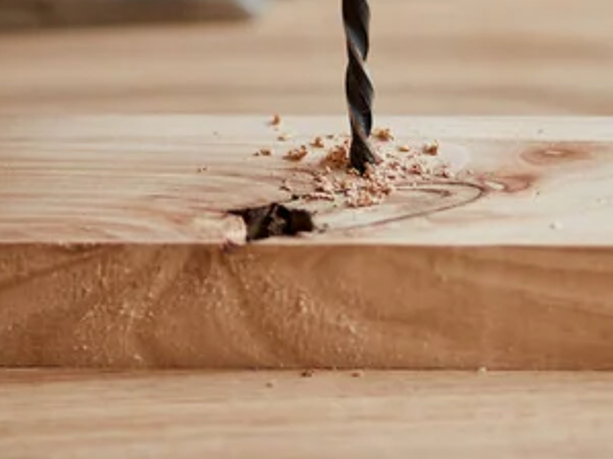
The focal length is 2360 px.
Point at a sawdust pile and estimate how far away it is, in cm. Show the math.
Location: (374, 179)
Endpoints: (283, 185), (447, 167)
Apparent size = √((447 − 283)² + (185 − 167)²) = 165 px
Real size ≈ 5.5 cm
Depth = focal length × real size / apparent size = 2360 × 5.5 / 165 = 78.7 cm
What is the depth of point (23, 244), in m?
0.739
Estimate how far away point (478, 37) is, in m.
0.987
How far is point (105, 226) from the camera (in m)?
0.749
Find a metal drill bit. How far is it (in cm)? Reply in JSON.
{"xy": [357, 37], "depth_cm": 75.8}
